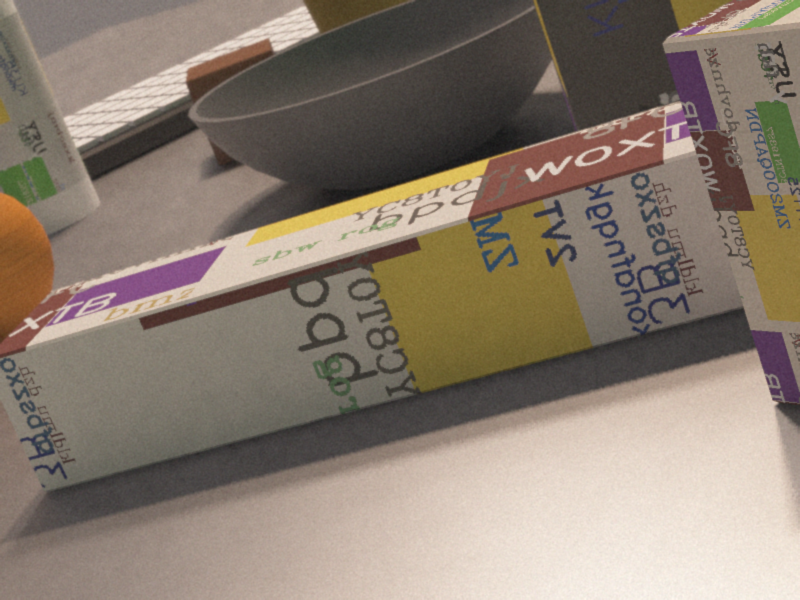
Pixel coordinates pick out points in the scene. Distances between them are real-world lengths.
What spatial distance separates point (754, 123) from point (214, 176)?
0.44 m

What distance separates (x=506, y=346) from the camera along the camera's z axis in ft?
1.23

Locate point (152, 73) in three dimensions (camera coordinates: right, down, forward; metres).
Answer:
(-0.167, -0.153, 1.093)

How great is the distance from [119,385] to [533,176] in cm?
11.3

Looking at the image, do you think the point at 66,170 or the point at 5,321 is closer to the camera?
the point at 5,321

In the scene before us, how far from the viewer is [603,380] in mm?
352

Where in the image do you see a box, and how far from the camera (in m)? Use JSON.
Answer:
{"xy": [371, 301], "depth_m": 0.375}

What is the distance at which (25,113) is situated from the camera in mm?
700

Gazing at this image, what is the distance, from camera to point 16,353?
396 mm

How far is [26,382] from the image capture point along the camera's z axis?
15.67 inches

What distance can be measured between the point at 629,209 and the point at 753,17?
0.269ft

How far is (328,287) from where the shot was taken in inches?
14.79

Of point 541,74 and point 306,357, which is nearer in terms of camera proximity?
point 306,357

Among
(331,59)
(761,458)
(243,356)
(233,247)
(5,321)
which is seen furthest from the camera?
(331,59)

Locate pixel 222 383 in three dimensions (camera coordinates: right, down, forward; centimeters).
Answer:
(-4.3, 2.0, 38.9)

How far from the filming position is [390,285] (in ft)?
1.22

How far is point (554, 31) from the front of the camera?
1.504 feet
